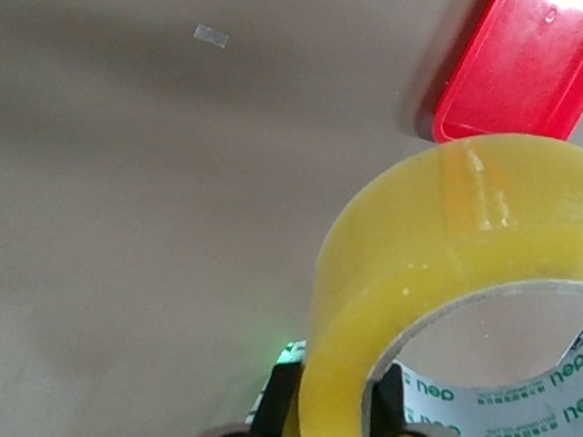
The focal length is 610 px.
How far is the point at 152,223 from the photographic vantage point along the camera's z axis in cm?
65.4

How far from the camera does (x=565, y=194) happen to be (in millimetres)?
124

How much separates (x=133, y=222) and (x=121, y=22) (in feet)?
0.687

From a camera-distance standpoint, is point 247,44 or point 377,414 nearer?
point 377,414

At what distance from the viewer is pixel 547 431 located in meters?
0.177

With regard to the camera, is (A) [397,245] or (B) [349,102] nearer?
(A) [397,245]

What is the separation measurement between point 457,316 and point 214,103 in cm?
58.8

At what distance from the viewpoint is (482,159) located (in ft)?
0.463

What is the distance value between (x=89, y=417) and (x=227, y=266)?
0.806 feet

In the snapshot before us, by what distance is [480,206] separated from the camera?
125 mm

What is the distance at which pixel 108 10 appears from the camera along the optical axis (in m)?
0.509

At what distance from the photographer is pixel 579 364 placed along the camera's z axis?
0.590 feet

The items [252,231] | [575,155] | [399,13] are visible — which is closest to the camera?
[575,155]

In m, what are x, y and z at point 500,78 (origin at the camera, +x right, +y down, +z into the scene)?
(0.275, -0.184, 0.760)

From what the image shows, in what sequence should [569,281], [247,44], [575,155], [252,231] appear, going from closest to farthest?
[569,281] → [575,155] → [247,44] → [252,231]

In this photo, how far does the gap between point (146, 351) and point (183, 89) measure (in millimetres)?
336

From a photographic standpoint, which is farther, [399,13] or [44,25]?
[399,13]

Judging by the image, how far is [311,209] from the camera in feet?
2.452

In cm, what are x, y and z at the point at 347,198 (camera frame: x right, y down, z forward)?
(7.2, -2.5, 76.3)

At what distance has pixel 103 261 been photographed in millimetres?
655

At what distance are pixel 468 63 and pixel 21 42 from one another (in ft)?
1.551

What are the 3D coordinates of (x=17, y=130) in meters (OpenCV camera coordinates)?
(-0.227, -0.075, 0.537)

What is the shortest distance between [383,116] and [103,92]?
317 mm
